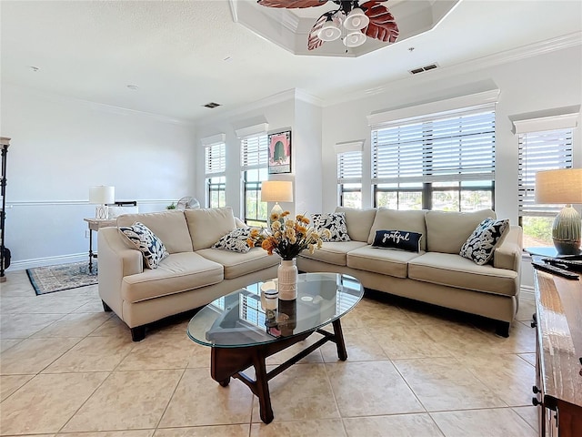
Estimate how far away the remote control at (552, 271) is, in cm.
157.0
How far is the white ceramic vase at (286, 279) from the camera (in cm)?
197.4
